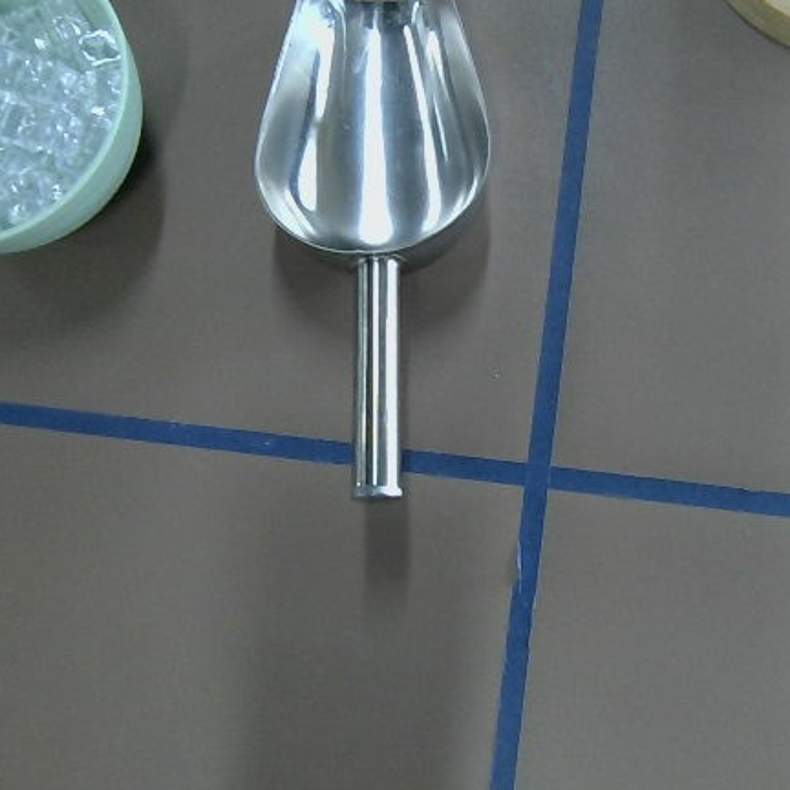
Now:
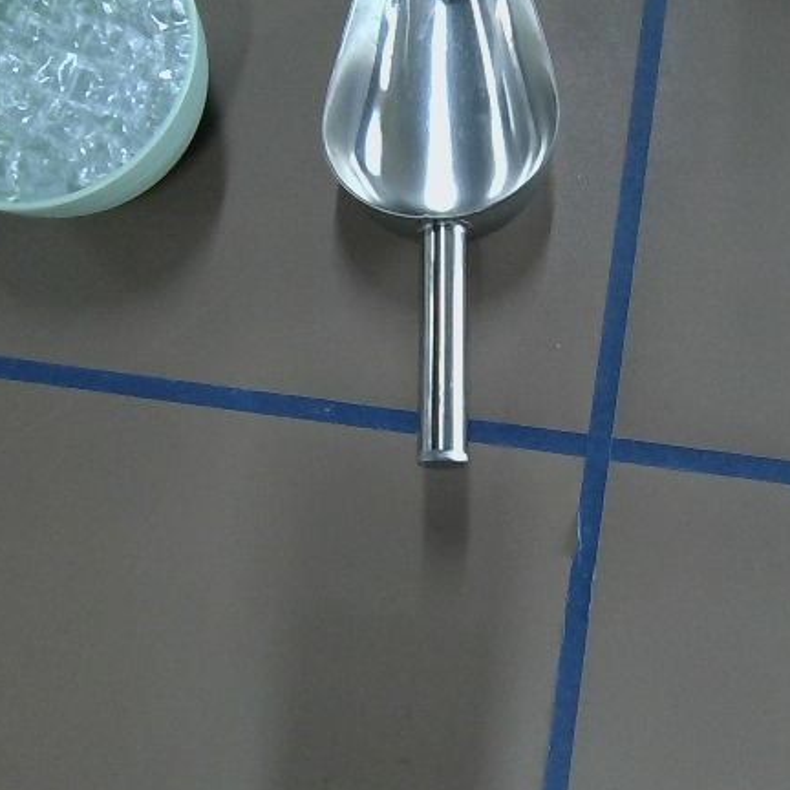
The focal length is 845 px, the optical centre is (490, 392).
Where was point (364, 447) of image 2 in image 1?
[305, 479]
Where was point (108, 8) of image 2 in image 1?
[41, 44]
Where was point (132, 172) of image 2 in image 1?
[64, 209]
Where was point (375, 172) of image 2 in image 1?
[311, 207]
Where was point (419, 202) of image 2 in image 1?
[355, 235]
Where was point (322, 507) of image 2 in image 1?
[263, 541]
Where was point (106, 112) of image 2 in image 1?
[40, 148]
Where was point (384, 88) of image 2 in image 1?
[320, 121]
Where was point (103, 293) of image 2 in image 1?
[39, 328]
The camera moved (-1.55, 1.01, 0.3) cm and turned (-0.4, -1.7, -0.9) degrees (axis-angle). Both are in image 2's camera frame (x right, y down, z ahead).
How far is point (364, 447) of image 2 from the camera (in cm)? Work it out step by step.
Same point in image 1: (305, 479)
Lens distortion: small
Corrected for the turn = (305, 479) rotated by (0.4, 1.7, 0.9) degrees = (330, 470)
Shift in x = 330 - 364 = -34 px
Pixels from centre = 330 - 490 = -160 px
Depth = (focal length · move right - pixels from centre · move ahead) / shift = (845 · (-1.55) - (-160) · 0.3) / (-34) = (-1309.75 - (-48)) / (-34) = -1261.75 / (-34) = 37.1 cm
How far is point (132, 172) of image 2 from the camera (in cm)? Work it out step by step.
Same point in image 1: (64, 209)
Lens distortion: small
Corrected for the turn = (64, 209) rotated by (0.4, 1.7, 0.9) degrees = (97, 199)
Shift in x = 97 - 132 = -35 px
Pixels from centre = 97 - 490 = -393 px
Depth = (focal length · move right - pixels from centre · move ahead) / shift = (845 · (-1.55) - (-393) · 0.3) / (-35) = (-1309.75 - (-117.9)) / (-35) = -1191.85 / (-35) = 34.1 cm
